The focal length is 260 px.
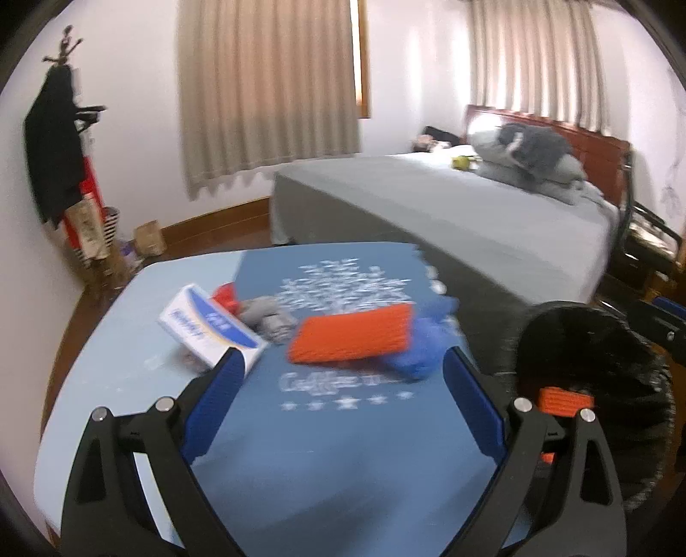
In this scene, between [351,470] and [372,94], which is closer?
[351,470]

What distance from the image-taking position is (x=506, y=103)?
5.711 feet

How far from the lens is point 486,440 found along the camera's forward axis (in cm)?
6.4

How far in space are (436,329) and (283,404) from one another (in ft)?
0.544

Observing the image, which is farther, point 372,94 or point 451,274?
point 372,94

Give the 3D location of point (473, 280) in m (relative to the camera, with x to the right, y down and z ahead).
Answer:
(0.304, -0.002, 0.572)

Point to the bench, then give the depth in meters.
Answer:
(128, 342), 0.289 meters

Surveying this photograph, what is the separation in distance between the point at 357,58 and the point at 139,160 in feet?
6.965

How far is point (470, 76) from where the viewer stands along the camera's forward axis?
73.53 inches

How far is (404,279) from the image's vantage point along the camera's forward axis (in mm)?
405

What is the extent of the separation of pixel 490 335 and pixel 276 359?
0.511m

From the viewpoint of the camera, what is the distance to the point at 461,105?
2.243 meters

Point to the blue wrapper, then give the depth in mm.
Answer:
(424, 342), 234 mm

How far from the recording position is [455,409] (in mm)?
217

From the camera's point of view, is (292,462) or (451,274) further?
(451,274)

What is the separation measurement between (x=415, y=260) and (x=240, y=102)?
1.947 meters

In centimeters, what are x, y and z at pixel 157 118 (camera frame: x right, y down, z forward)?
(-138.9, -120.4, 128.8)

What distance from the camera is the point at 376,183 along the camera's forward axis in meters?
1.099

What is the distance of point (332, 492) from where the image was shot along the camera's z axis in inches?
6.30
